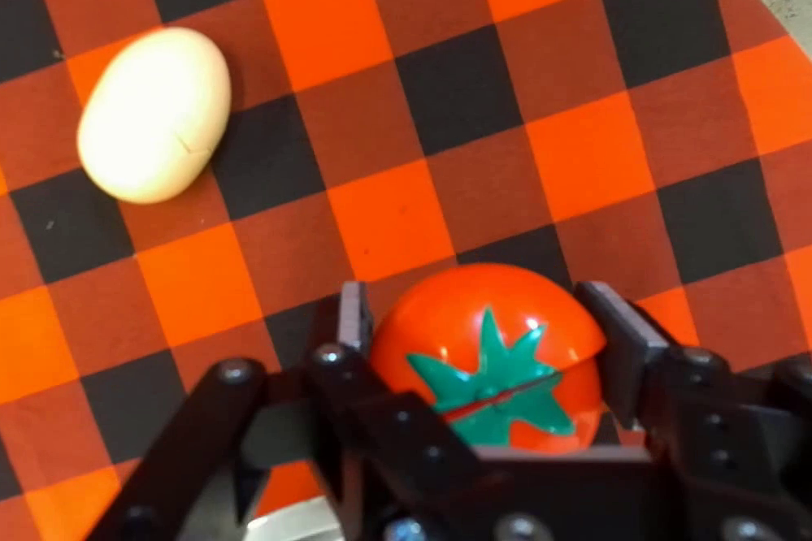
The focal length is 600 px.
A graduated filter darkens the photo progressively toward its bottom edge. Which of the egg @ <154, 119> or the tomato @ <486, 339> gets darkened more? the tomato
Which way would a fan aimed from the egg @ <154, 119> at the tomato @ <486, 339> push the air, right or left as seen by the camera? right
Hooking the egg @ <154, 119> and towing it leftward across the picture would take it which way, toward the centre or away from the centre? away from the centre
